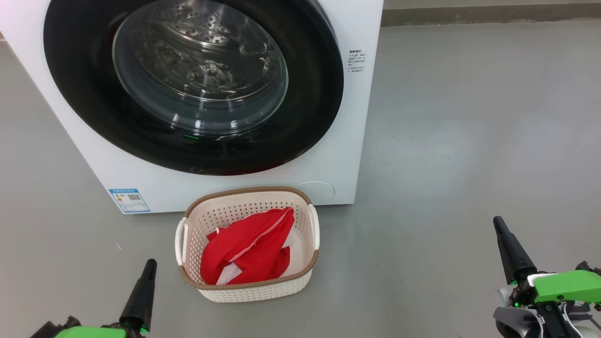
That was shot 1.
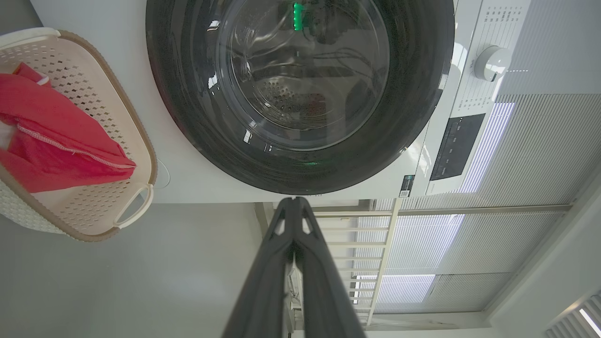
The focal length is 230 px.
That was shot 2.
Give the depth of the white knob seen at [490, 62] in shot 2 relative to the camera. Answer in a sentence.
The white knob seen at [490, 62] in shot 2 is at a depth of 393 millimetres.
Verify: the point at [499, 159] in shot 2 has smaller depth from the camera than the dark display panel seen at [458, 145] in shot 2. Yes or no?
No
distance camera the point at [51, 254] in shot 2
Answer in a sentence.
Relative to the camera, the point at [51, 254] in shot 2 sits at a depth of 405 millimetres.
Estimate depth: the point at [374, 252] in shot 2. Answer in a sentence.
The point at [374, 252] in shot 2 is at a depth of 2161 millimetres.
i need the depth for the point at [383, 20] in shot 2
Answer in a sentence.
From where the picture was taken, the point at [383, 20] in shot 2 is about 362 millimetres away.
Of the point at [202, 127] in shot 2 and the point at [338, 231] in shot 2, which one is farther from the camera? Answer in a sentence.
Of the point at [338, 231] in shot 2 and the point at [202, 127] in shot 2, the one farther from the camera is the point at [338, 231] in shot 2.
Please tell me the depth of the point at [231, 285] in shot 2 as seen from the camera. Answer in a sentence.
The z-distance from the camera to the point at [231, 285] in shot 2 is 1259 millimetres.
